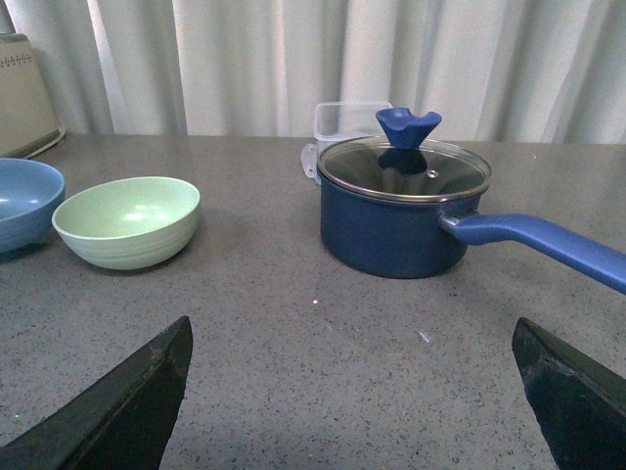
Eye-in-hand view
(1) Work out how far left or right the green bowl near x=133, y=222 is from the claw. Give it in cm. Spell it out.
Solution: Left by twenty-one centimetres.
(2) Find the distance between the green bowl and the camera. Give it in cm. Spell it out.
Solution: Forty-four centimetres.
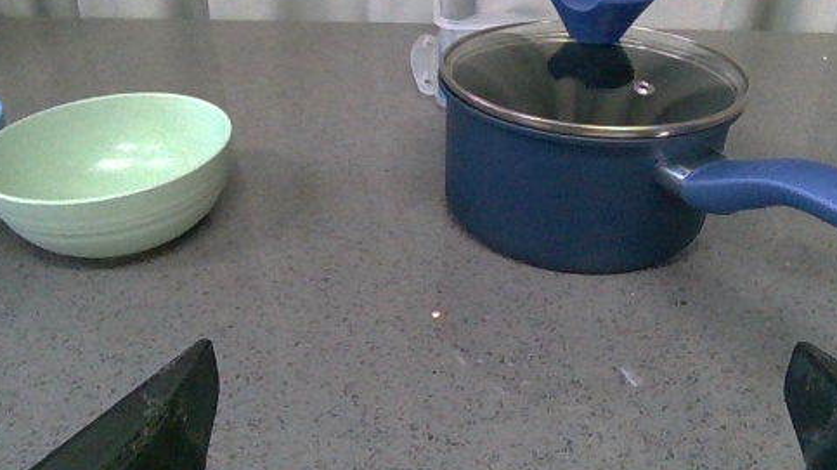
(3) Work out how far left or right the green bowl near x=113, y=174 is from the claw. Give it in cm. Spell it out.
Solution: Left by twenty-one centimetres.
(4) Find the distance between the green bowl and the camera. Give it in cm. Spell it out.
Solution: Forty-four centimetres.
